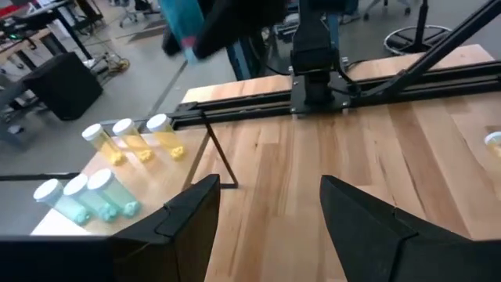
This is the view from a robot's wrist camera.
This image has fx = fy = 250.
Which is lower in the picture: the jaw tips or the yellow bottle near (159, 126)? In the picture, the jaw tips appear lower than the yellow bottle near (159, 126).
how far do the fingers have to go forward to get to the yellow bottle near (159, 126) About 202 millimeters along the axis.
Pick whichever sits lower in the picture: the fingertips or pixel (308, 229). Pixel (308, 229) is lower in the picture.
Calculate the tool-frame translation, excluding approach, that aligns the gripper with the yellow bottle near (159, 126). Go 125 millimeters left and 32 millimeters down.
